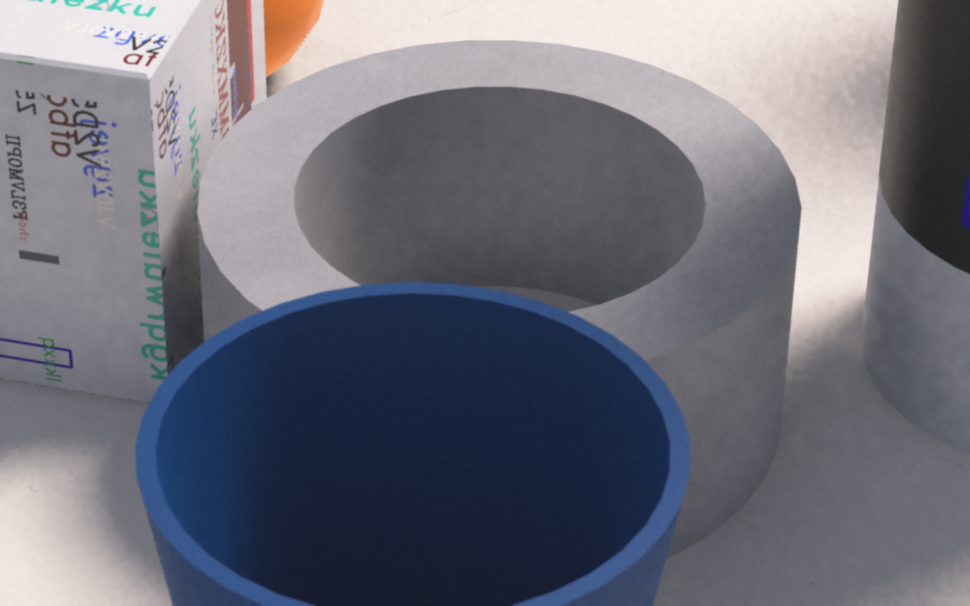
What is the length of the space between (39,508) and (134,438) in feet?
0.085

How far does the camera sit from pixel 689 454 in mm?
430

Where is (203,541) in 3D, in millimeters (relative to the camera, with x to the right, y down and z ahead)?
(-44, 37, 453)

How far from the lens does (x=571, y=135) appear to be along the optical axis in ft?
1.881

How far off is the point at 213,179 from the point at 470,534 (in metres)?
0.099

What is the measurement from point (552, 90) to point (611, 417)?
0.425 ft

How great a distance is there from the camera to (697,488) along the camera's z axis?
0.526 meters

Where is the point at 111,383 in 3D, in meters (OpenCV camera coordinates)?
(-0.072, 0.016, 0.564)

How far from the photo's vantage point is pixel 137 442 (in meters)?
0.431

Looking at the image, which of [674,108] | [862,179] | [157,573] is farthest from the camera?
[862,179]

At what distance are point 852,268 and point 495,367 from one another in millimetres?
159

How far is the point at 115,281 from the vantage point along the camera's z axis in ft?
1.800

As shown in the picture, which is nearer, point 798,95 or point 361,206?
point 361,206

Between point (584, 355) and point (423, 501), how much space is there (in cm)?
4.3

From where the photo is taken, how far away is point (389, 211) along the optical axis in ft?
1.901

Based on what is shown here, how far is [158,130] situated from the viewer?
20.87 inches

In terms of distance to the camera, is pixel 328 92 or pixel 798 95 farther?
pixel 798 95

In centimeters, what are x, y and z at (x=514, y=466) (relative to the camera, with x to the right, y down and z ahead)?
(0.5, 2.6, 47.2)

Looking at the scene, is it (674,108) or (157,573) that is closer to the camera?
(157,573)

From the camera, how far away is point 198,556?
0.411 metres

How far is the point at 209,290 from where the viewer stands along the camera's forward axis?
530mm

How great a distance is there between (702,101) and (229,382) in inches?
5.85

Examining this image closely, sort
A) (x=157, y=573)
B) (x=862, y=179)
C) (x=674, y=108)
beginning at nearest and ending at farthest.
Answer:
(x=157, y=573) → (x=674, y=108) → (x=862, y=179)
